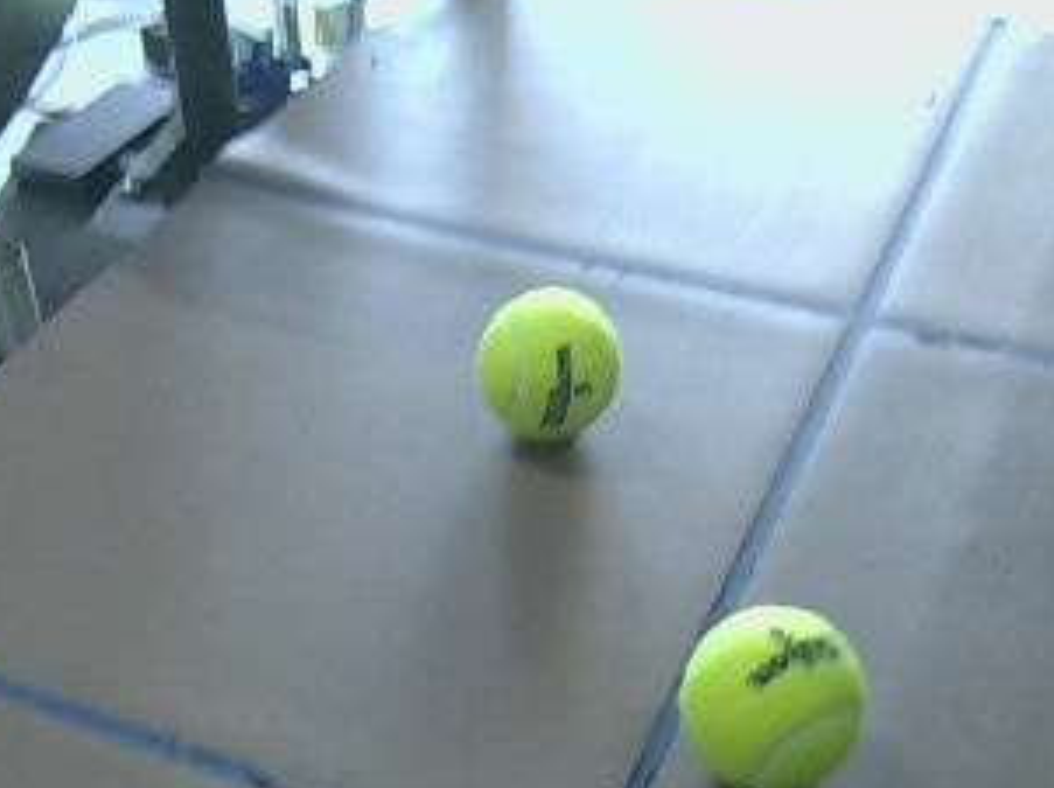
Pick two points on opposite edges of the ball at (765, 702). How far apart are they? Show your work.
True span ≈ 6.7 cm
Endpoints: (681, 702), (866, 702)
Span in the image = 866 - 681 = 185 px
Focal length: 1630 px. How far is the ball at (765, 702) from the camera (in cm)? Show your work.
Depth = focal length * true span / span in the image = 1630 * 6.7 / 185 = 59.0 cm
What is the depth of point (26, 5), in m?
0.99
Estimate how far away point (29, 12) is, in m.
0.99
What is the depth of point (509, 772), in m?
0.64
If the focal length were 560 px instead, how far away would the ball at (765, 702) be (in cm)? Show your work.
Depth = focal length * true span / span in the image = 560 * 6.7 / 185 = 20.3 cm
